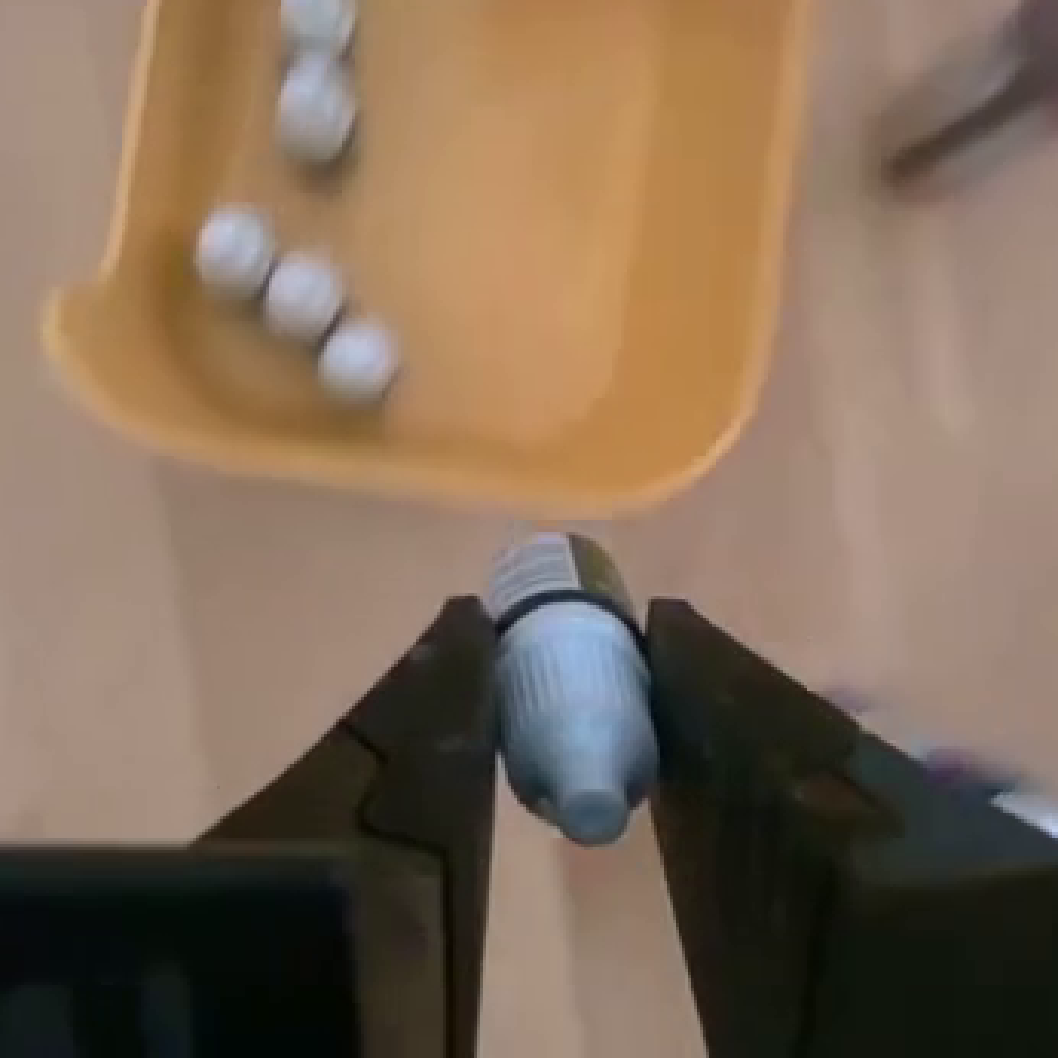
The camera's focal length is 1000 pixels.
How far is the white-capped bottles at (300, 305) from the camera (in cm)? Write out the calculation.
Real span ≈ 2.0 cm
Endpoints: (284, 338), (322, 261)
Span in pixels = sqrt((322 - 284)^2 + (338 - 261)^2) = 86 px
Depth = focal length * real span / span in pixels = 1000 * 2.0 / 86 = 23.3 cm
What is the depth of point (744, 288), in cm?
21.1
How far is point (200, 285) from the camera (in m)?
0.27
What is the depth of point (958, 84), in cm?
24.5
